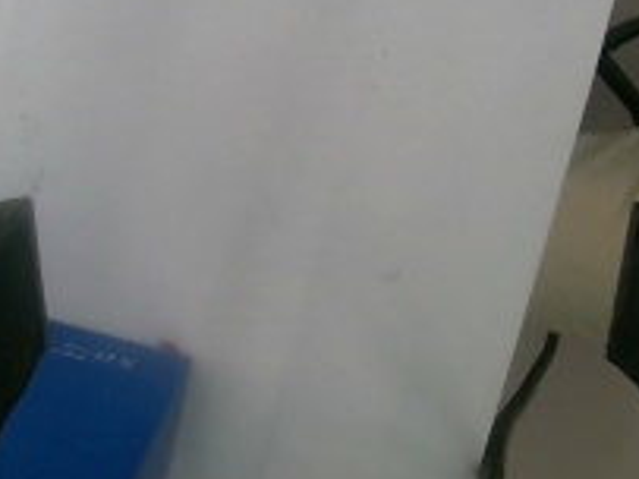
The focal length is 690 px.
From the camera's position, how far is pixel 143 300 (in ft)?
0.98

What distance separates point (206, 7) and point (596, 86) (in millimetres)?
714

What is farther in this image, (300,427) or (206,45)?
(300,427)

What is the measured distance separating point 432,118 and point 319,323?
10.1cm

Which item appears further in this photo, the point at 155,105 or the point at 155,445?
the point at 155,105

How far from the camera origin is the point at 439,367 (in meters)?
0.31

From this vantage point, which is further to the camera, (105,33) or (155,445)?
(105,33)

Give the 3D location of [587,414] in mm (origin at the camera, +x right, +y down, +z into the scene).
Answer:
(368, 240, 1005)

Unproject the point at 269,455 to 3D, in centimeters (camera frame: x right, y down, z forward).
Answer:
(-2.3, 9.5, 31.1)

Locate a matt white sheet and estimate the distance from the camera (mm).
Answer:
(269, 124), 291 mm

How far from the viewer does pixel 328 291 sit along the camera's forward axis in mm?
302

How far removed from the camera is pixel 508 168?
0.975 ft

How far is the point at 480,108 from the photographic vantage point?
29.3cm

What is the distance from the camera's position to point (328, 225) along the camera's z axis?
29.8 centimetres

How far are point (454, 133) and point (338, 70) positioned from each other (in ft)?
0.18

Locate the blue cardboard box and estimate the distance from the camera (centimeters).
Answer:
[64,436], 21.4 centimeters

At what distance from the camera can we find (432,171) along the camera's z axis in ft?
0.97

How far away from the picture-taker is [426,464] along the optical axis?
313 mm

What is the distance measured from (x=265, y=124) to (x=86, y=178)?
82 mm
